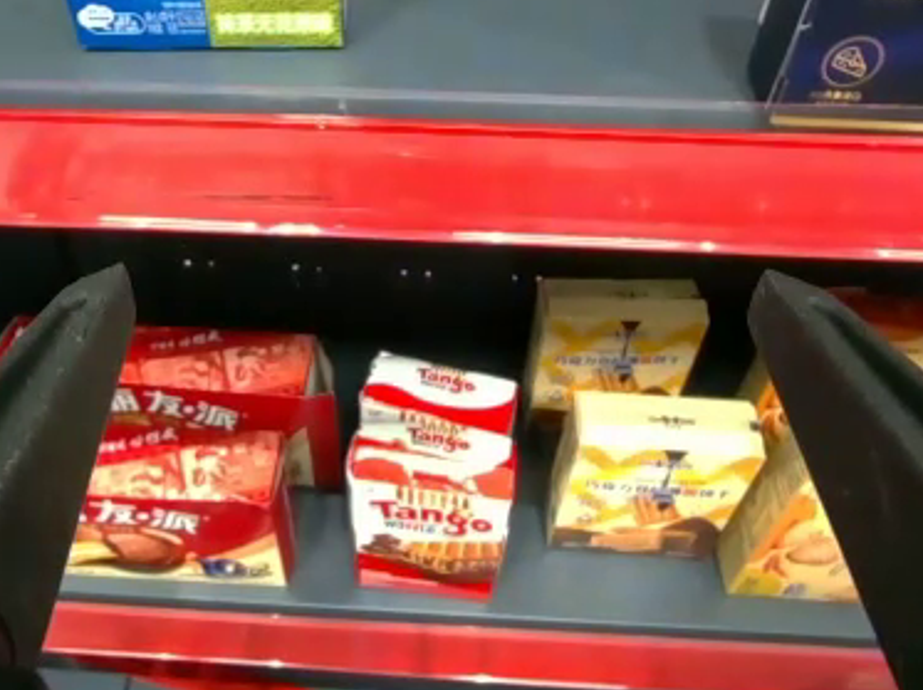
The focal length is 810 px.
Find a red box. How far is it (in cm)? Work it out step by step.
Pixel: (468, 399)
Opposite edges: (365, 386), (515, 399)
Apparent size = sqrt((515 - 365)^2 + (399 - 386)^2) = 151 px
Actual size ≈ 9.8 cm
Distance = focal length * actual size / apparent size = 810 * 9.8 / 151 = 52.6 cm
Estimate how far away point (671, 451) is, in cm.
54.1
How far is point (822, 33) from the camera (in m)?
0.238
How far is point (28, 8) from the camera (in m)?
0.322
